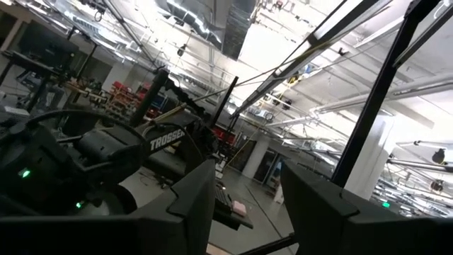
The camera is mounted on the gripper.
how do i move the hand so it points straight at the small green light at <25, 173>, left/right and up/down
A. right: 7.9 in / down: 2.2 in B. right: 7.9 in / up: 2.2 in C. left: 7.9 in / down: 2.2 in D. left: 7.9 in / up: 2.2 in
C
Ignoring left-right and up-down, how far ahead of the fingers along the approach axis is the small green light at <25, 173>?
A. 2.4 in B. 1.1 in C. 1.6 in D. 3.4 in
D
